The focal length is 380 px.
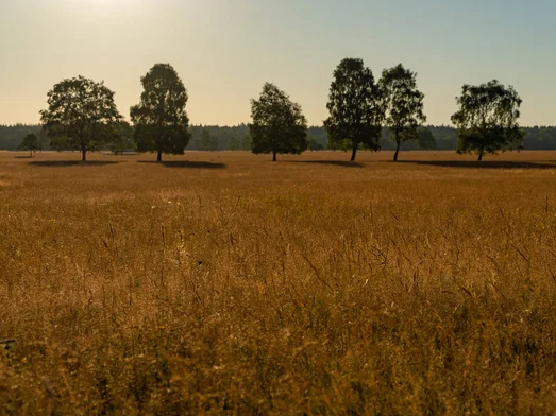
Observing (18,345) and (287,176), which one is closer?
(18,345)

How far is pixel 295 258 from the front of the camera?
5548 millimetres

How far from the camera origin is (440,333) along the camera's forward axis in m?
3.23

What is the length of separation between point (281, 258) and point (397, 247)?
193 centimetres

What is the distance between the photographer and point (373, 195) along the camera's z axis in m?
14.5

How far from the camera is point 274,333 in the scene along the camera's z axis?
332 centimetres

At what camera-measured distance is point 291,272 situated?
4.82m

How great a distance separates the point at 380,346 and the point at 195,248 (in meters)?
3.91

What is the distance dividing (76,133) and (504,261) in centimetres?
6620

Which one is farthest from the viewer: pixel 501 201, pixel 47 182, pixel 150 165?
pixel 150 165

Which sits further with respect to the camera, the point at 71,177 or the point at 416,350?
the point at 71,177

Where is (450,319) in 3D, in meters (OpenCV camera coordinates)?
(1.63, 1.06, 3.66)

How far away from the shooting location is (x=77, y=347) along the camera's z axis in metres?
3.05

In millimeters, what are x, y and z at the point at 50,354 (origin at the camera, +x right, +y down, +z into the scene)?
(-1727, 1117, 2894)

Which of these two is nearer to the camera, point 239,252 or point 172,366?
point 172,366

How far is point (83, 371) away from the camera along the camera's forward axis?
2701 millimetres

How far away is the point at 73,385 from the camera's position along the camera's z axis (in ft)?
8.69

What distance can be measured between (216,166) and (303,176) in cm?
2109

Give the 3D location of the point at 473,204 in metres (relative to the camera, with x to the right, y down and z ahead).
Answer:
(5.97, -0.11, 11.77)

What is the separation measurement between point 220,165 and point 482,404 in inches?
1900

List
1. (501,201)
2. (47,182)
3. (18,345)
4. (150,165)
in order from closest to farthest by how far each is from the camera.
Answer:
(18,345) → (501,201) → (47,182) → (150,165)

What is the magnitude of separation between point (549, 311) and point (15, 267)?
21.0ft

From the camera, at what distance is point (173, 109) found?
5559 centimetres
